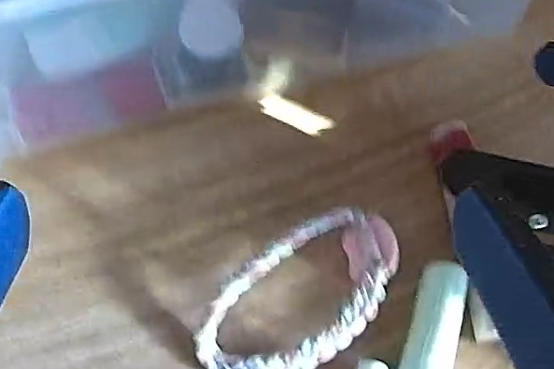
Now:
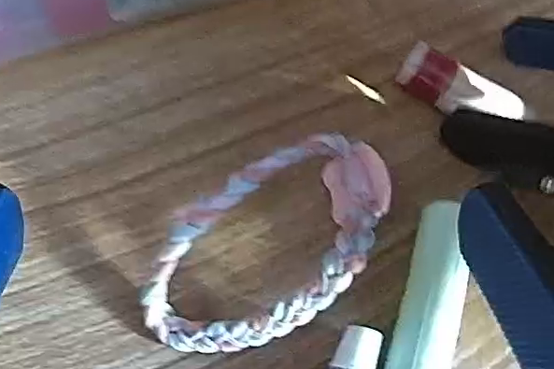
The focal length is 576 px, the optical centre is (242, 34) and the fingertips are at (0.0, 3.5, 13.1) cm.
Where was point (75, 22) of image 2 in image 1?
[135, 109]
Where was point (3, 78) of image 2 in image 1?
[72, 153]
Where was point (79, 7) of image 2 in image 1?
[139, 96]
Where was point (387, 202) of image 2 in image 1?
[395, 263]
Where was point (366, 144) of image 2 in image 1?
[379, 216]
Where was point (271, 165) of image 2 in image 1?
[300, 232]
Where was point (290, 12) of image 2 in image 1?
[317, 104]
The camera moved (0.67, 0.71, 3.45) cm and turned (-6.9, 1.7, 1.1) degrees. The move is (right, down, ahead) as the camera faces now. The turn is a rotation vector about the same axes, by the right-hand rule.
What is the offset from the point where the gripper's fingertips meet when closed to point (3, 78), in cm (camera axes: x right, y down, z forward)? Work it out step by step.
In image 1: (72, 153)
Lens distortion: too large to triangulate
Estimated depth ≈ 16.3 cm
Right of the camera ≈ -7.2 cm
Down from the camera ≈ 1.3 cm
Offset = (right, down, depth) − fingertips = (-7.2, 1.3, 16.3) − (0.0, 3.5, 13.1) = (-7.2, -2.2, 3.2) cm
Would the fingertips close on that exact spot? no
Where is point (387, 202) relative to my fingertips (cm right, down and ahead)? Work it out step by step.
In image 1: (395, 263)
Lens distortion: too large to triangulate
Estimated depth ≈ 13.8 cm
Right of the camera ≈ 3.7 cm
Down from the camera ≈ 4.3 cm
Offset = (right, down, depth) − fingertips = (3.7, 4.3, 13.8) − (0.0, 3.5, 13.1) = (3.7, 0.8, 0.7) cm
Would the fingertips close on that exact spot? maybe
